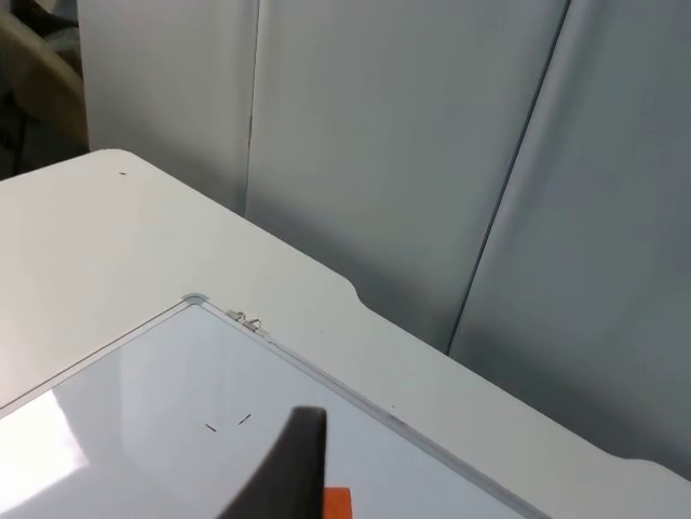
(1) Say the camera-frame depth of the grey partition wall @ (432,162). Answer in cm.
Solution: 77.7 cm.
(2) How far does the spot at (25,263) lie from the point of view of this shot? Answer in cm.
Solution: 80.2 cm.
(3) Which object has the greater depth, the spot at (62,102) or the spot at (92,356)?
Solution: The spot at (62,102).
